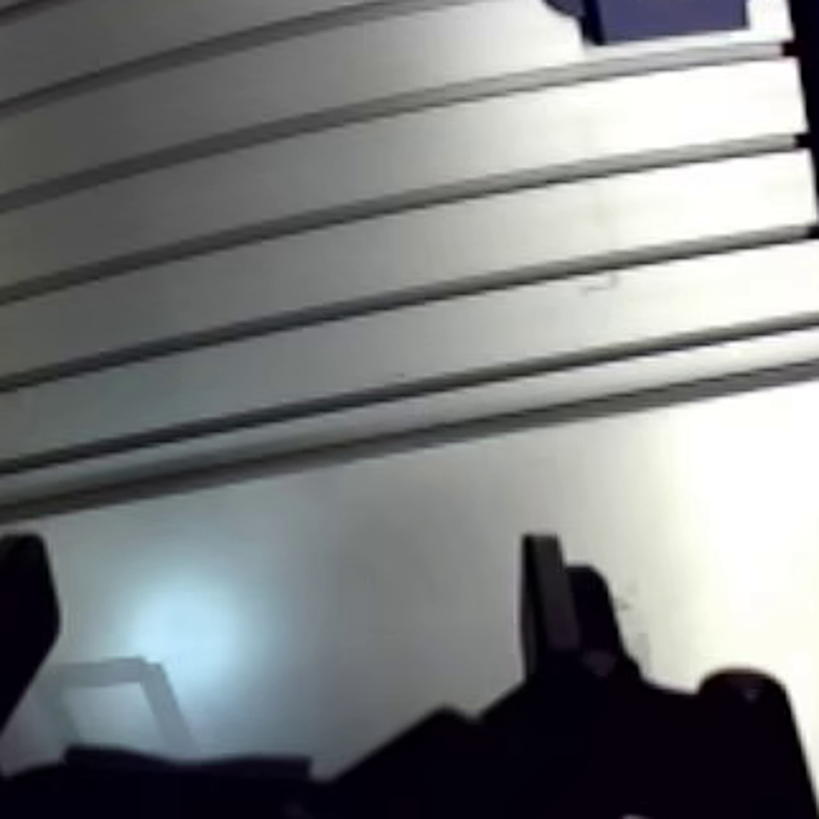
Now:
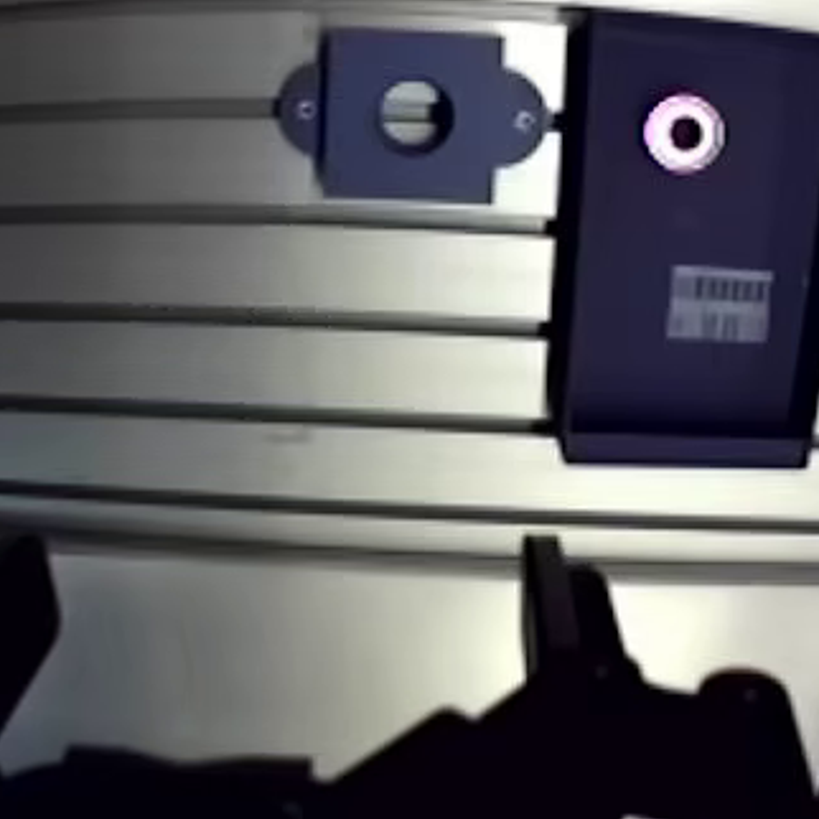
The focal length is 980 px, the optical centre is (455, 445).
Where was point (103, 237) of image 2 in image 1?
[386, 130]
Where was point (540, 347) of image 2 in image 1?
[804, 156]
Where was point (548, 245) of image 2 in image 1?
[791, 64]
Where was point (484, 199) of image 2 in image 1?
[743, 25]
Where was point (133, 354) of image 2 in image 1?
[434, 237]
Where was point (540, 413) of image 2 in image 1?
[816, 217]
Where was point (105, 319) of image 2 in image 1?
[399, 210]
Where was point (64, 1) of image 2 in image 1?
out of view
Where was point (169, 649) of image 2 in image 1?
[506, 534]
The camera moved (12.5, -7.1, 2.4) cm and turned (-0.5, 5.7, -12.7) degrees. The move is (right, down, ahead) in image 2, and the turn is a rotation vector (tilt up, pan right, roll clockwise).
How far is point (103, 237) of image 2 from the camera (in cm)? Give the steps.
In image 1: (386, 130)
Lens distortion: too large to triangulate
Depth by eye ≈ 44.1 cm
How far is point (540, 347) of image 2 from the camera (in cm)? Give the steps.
In image 1: (804, 156)
Lens distortion: too large to triangulate
Depth by eye ≈ 46.8 cm
